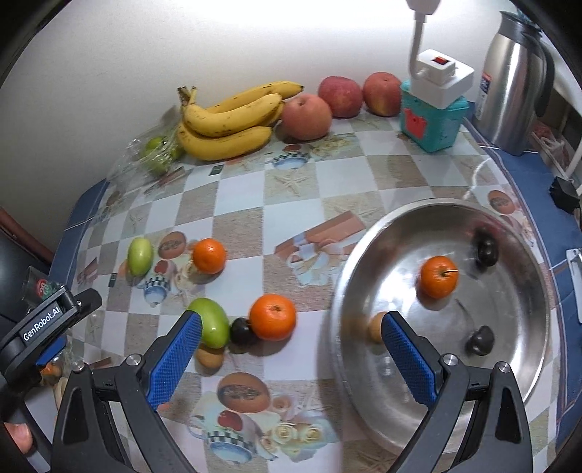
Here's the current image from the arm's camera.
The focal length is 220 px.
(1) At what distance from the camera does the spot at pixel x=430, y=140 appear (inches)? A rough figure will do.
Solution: Roughly 9 in from the viewpoint.
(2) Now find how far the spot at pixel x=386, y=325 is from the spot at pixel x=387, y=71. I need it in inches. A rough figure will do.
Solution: Just about 17 in.
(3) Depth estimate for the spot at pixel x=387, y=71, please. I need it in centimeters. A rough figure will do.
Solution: Around 29 cm.
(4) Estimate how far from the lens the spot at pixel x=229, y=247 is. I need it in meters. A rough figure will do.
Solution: Close to 0.24 m.
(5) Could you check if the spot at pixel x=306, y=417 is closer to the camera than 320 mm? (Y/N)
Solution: Y
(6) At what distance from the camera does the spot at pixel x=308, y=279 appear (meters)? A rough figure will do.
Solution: Depth: 0.21 m.
